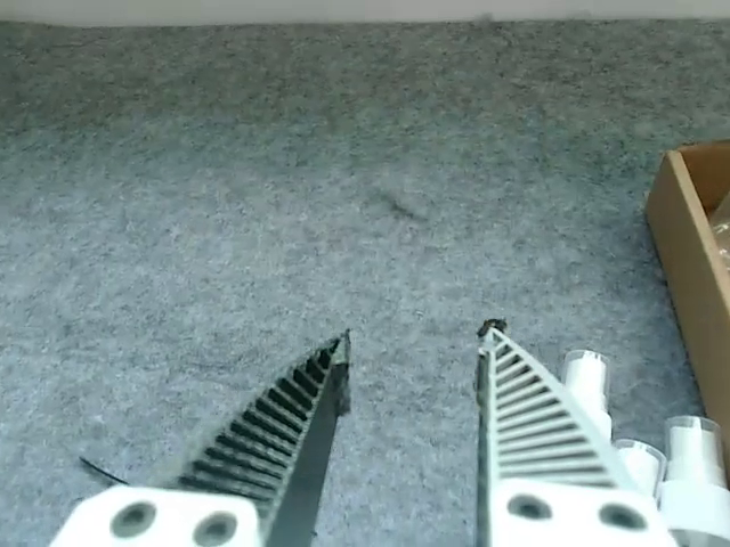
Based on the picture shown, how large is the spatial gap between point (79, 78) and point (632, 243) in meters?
0.402

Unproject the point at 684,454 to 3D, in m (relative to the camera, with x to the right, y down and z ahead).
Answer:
(0.113, 0.064, 0.182)

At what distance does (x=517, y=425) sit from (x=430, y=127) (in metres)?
0.251

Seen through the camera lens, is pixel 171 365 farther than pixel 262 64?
No

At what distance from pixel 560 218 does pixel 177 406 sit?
207 mm

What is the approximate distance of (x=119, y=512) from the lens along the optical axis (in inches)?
2.92

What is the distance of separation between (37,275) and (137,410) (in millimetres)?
113

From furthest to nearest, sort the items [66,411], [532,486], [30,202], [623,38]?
[623,38], [30,202], [66,411], [532,486]

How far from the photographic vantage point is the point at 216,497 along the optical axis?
7.7cm

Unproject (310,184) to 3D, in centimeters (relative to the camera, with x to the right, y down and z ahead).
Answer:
(-3.1, -5.2, 30.2)

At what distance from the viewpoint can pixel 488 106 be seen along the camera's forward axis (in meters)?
0.322

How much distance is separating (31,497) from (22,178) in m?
0.214

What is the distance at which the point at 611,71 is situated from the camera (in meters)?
0.328

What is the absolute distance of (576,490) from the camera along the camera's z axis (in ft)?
0.250

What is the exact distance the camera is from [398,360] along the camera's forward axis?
0.230m

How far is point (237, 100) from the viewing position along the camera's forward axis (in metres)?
0.356

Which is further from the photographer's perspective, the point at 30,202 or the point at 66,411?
the point at 30,202

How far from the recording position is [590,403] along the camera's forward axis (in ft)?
0.630

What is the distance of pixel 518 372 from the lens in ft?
0.363

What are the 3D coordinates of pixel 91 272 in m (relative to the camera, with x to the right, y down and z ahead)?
(-0.148, 0.000, 0.282)

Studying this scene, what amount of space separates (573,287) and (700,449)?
0.084m

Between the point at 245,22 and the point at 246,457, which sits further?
the point at 245,22

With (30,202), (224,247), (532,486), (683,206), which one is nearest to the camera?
(532,486)
